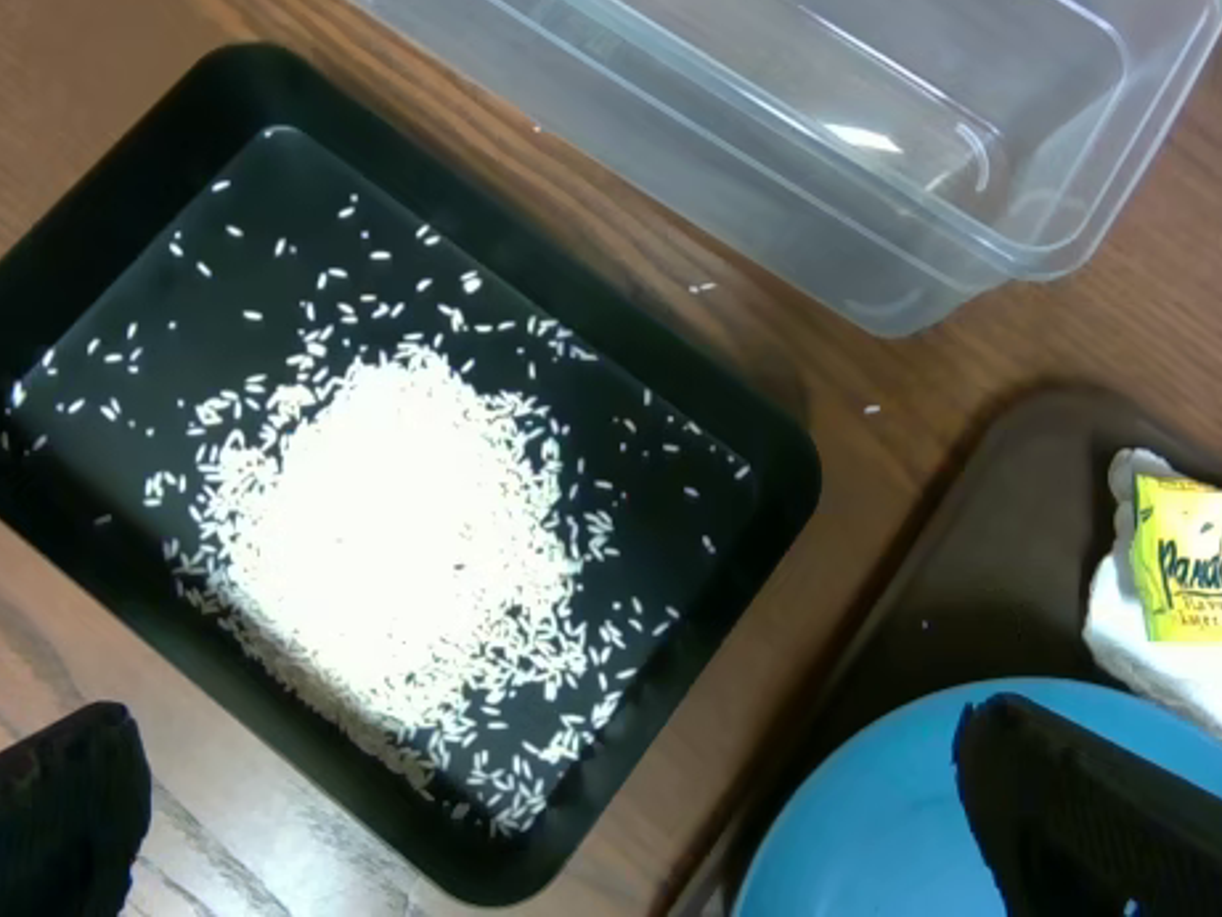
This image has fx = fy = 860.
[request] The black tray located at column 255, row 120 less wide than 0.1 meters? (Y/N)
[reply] N.
